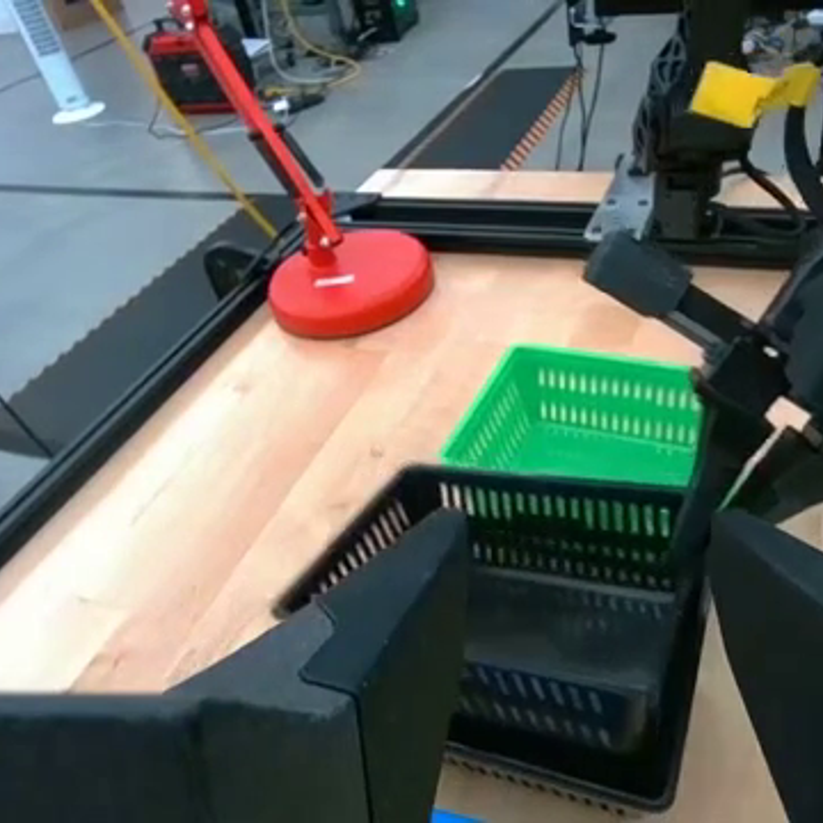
Based on the wrist camera, what up or down move of the end effector aligns it with the black basket at x=584, y=648?
Approximately 17.7 cm down.

Does the extended centerline of the gripper come within 5 cm of the green basket at x=579, y=412? Answer yes or no.
no

